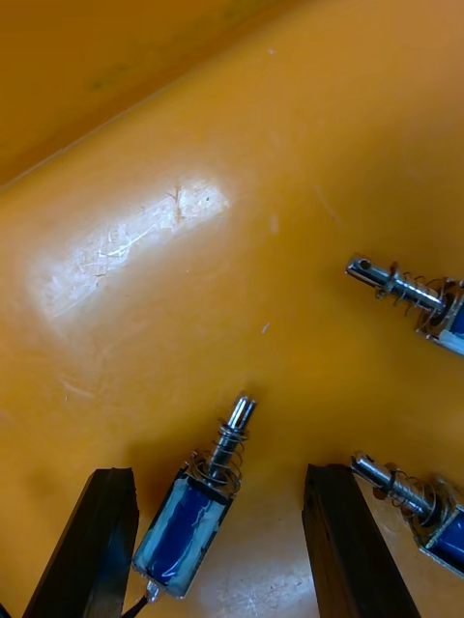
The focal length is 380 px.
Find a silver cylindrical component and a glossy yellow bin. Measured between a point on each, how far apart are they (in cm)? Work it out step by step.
Silver cylindrical component: at (393, 282), depth ~ 8.7 cm
Glossy yellow bin: at (134, 288), depth ~ 10.2 cm
Difference across the image ~ 6.3 cm
Depth difference = 10.2 - 8.7 = 1.5 cm
Total distance = sqrt(difference across the image**2 + depth difference**2) = sqrt(6.3**2 + 1.5**2) = 6.5 cm
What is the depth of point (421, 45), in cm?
8.7
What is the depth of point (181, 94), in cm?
9.4
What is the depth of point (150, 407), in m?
0.106
